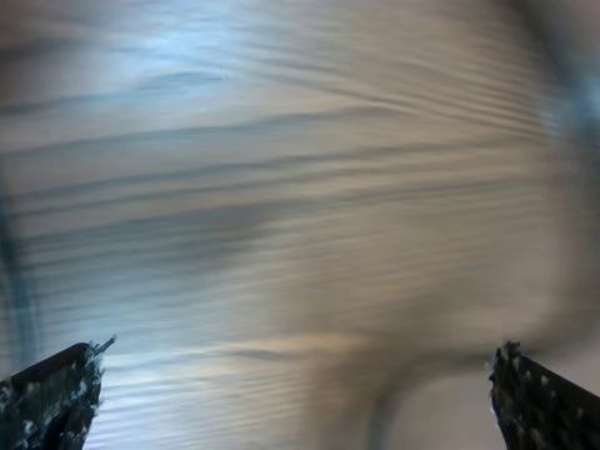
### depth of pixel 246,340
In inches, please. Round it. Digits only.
8

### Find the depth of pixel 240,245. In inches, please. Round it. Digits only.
7

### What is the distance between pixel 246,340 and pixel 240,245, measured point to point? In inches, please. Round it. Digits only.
2

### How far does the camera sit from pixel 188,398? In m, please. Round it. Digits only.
0.20

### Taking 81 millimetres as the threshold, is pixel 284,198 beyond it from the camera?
Yes

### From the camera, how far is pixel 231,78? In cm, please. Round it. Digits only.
15

